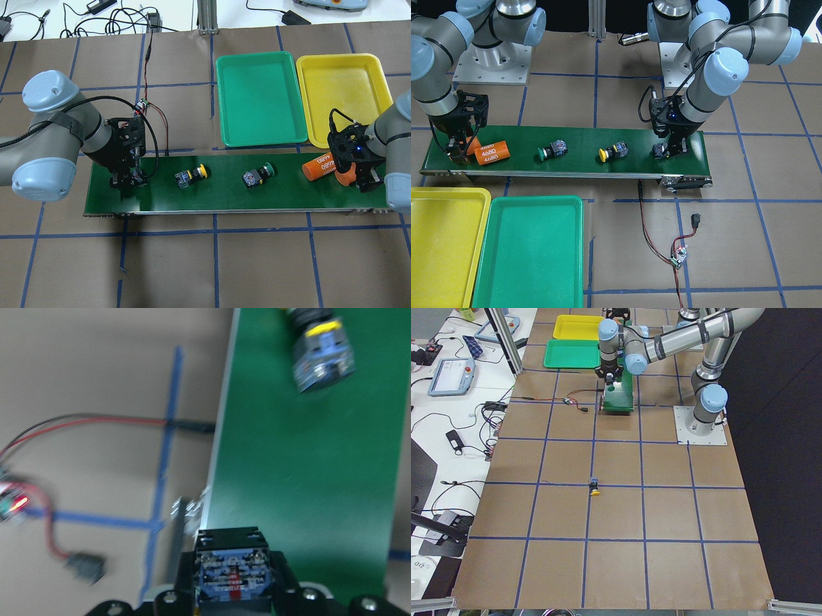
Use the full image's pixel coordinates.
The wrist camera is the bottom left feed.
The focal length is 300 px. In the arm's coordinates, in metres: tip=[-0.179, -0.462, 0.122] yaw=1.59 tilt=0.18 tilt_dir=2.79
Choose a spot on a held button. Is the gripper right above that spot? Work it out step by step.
Held button: at (231, 580)
Going straight down, the gripper lands at: (230, 570)
Error right in the image ≈ -0.002 m
Error up in the image ≈ 0.002 m
Image right, in the arm's axes = (cos(yaw), sin(yaw)) = (cos(1.59), sin(1.59)) = (-0.019, 1.000)
Image up, in the arm's axes = (-sin(yaw), cos(yaw)) = (-1.000, -0.019)
Move = error right · image right + error up · image up = -0.002 · (-0.019, 1.000) + 0.002 · (-1.000, -0.019) = (-0.002, -0.002) m
Target = tip + move = (-0.179, -0.462) + (-0.002, -0.002) = (-0.181, -0.464) m
Length of the move = √((-0.002)² + (-0.002)²) = 0.003 m
Lined up (within 0.02 m)? 0.003 < 0.02, so yes
